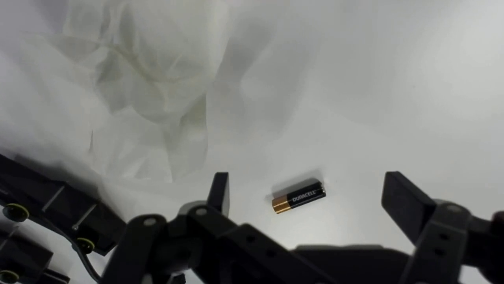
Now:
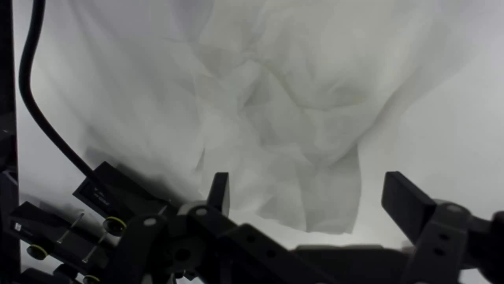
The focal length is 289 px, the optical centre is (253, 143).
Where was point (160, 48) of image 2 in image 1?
[27, 44]
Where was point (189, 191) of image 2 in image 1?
[85, 171]
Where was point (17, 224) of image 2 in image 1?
out of view
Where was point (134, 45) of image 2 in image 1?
[3, 43]
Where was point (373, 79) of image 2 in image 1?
[201, 54]
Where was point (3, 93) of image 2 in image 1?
out of view
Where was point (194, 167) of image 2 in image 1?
[86, 149]
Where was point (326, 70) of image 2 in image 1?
[166, 50]
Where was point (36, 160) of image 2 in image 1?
out of view
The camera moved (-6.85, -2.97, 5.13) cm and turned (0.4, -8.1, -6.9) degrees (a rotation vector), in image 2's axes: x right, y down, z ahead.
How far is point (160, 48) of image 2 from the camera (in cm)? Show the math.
Same point in image 1: (27, 44)
Lens distortion: small
With the camera's turn undone = (27, 44) rotated by (-0.4, 8.1, 6.9) degrees = (99, 33)
Shift in x = 99 - 160 = -61 px
Pixels from centre = 99 - 253 = -154 px
Depth = (focal length * move right - pixels from centre * move ahead) / shift = (289 * (-6.85) - (-154) * 5.13) / (-61) = (-1979.65 - (-790.02)) / (-61) = -1189.63 / (-61) = 19.5 cm
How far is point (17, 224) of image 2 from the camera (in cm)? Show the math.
Same point in image 1: out of view, so can't triangulate
Depth ≈ 31.2 cm
